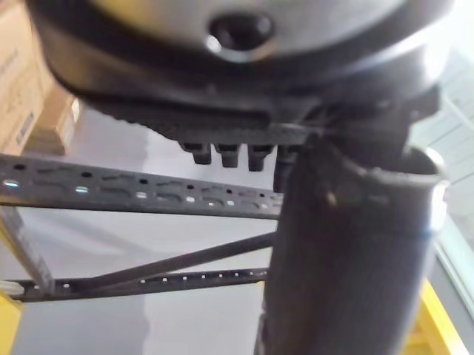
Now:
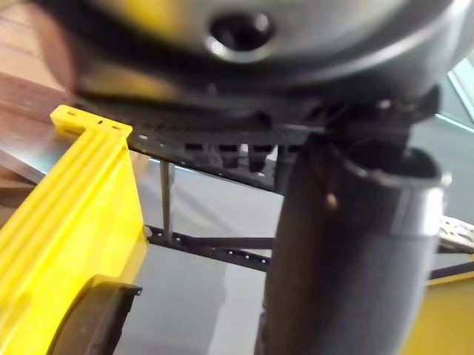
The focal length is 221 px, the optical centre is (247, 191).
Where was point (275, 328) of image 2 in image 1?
on the gripper
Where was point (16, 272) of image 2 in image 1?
out of view
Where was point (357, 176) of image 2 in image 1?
on the gripper
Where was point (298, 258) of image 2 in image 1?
on the gripper
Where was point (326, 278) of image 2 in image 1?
on the gripper
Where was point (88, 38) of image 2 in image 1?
on the gripper
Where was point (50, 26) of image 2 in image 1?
moved
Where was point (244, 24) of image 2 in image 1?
on the gripper
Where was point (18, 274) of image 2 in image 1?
out of view
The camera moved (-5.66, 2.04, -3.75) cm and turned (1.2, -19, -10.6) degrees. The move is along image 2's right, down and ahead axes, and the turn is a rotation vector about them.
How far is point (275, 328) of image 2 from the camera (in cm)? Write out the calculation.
Same point in image 1: it moves with the camera, so can't triangulate
Depth ~ 6.7 cm
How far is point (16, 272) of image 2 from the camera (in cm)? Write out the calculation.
Same point in image 1: out of view, so can't triangulate
Depth ~ 20.3 cm
